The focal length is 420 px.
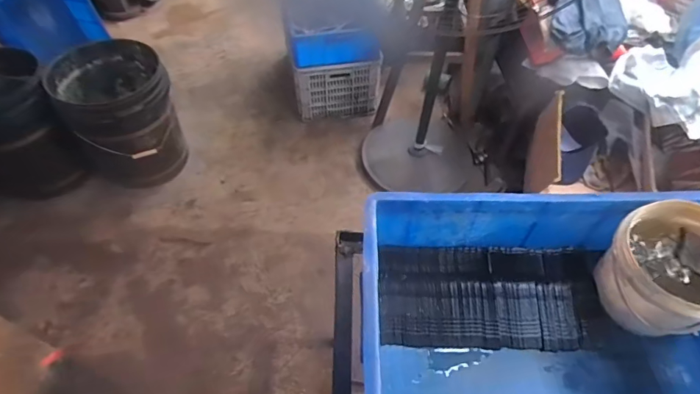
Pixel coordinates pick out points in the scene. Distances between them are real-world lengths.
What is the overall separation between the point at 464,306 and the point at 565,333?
15.2 centimetres

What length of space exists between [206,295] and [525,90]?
1.459 meters

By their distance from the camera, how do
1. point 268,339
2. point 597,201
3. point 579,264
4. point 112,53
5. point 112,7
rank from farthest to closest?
1. point 112,7
2. point 112,53
3. point 268,339
4. point 579,264
5. point 597,201

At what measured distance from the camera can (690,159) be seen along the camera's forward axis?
1.390 metres

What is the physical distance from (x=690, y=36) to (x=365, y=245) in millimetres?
1503

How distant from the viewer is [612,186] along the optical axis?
144.5 cm

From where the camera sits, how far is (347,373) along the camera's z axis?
1.948ft

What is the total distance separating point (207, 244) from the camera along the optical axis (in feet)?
4.826

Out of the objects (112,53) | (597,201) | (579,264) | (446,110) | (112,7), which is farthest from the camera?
(112,7)

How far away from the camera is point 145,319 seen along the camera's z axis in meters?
1.290

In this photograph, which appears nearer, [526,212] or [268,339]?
[526,212]

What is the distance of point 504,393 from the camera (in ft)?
1.926

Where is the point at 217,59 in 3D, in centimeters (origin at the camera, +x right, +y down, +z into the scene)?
(-67.0, -69.3, 210.0)

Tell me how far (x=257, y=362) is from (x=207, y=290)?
277 millimetres

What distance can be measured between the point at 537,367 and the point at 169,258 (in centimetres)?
119.3

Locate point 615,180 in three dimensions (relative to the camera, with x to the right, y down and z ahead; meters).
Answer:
(0.916, -0.057, 1.437)

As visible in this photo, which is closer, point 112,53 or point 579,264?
point 579,264

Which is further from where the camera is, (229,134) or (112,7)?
(112,7)

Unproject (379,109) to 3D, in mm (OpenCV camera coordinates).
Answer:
(137, -401, 1913)

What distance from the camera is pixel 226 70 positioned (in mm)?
2094

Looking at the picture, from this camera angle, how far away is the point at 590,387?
0.587 metres

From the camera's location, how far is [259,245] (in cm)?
148.3

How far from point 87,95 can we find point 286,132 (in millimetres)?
739
